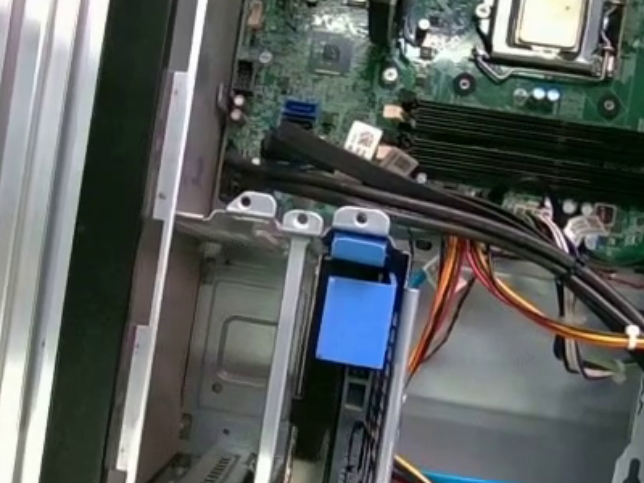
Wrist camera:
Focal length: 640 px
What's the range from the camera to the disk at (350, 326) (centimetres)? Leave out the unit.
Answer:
19.4
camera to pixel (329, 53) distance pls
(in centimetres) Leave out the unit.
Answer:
34.2
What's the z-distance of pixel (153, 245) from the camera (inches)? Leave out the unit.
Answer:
7.4
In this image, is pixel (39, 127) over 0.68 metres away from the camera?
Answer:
No
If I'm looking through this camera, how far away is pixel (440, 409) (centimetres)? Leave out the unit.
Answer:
34.4
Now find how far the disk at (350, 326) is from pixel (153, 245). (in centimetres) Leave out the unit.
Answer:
6.4
